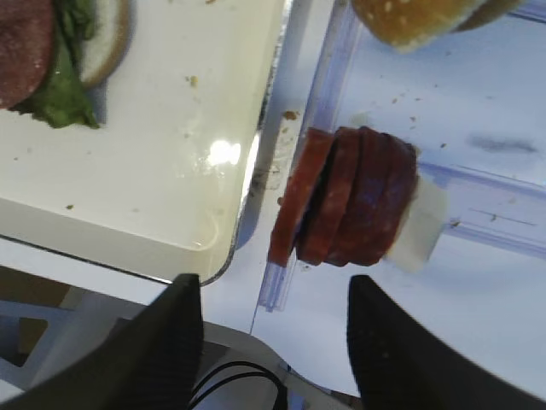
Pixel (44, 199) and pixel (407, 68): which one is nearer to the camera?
That would be pixel (407, 68).
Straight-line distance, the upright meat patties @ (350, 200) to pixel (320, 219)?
Looks like 14 mm.
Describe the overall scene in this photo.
A gripper with two black fingers is above a work surface with food on it. A cream tray on the left holds bread, green leaf and a round reddish slice, while a row of reddish-brown slices sits beside a white piece near the centre. Part of a bun is visible at the top, and crumbs are scattered around.
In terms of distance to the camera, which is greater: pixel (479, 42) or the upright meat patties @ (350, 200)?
Looks like pixel (479, 42).
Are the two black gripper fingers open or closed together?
The gripper fingers are open, with a gap between them.
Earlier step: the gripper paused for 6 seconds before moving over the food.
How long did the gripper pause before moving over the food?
It paused for 6 seconds.
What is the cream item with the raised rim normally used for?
Holding or carrying food
